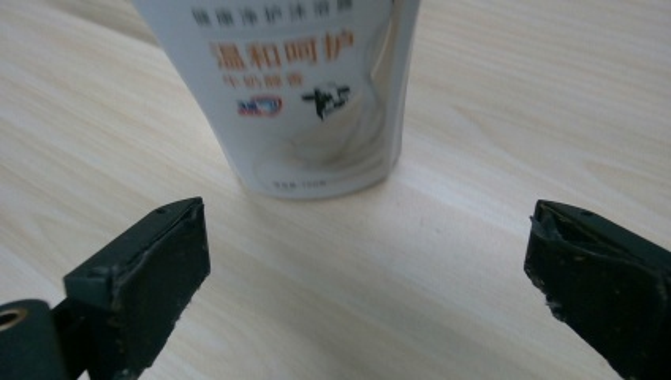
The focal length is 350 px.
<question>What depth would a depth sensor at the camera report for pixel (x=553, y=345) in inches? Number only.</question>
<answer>6.7</answer>
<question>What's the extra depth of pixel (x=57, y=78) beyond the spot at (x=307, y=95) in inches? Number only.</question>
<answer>5.0</answer>
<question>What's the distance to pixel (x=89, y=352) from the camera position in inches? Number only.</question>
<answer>2.4</answer>
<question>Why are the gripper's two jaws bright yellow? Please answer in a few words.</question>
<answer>They are black, not yellow.</answer>
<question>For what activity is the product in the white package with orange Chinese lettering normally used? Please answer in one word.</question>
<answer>Bathing</answer>
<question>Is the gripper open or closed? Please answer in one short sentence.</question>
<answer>The gripper is open.</answer>
